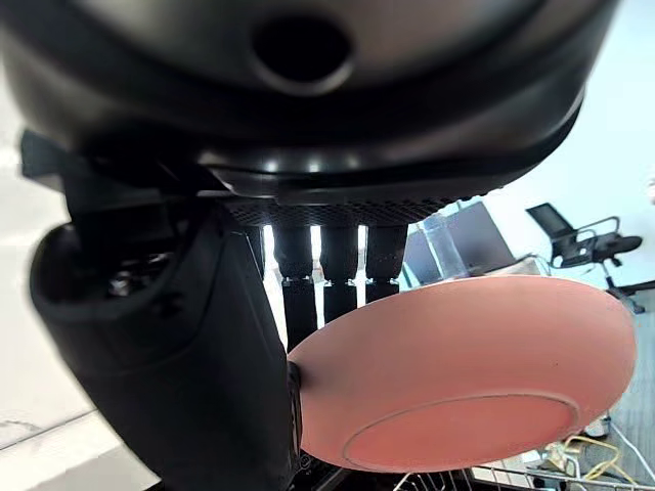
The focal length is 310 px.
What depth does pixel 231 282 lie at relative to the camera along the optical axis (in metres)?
0.061

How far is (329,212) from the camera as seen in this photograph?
0.086 metres

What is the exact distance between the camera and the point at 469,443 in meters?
0.156

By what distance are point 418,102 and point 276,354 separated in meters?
0.061

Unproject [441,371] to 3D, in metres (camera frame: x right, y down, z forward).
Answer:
(0.038, 0.038, 0.102)

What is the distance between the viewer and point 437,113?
50 millimetres

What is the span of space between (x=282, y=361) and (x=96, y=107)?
6.3cm

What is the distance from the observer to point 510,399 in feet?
0.415

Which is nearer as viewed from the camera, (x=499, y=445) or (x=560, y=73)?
(x=560, y=73)

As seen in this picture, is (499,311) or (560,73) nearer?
(560,73)

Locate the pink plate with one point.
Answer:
(461, 372)

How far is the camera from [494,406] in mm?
132

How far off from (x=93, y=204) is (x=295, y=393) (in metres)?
0.073

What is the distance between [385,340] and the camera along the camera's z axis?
0.100 m

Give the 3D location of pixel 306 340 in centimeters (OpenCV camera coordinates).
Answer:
(-0.7, 2.8, 10.2)

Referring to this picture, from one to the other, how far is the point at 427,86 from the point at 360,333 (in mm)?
73

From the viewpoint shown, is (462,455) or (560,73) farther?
(462,455)

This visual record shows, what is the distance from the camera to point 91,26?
0.038 m
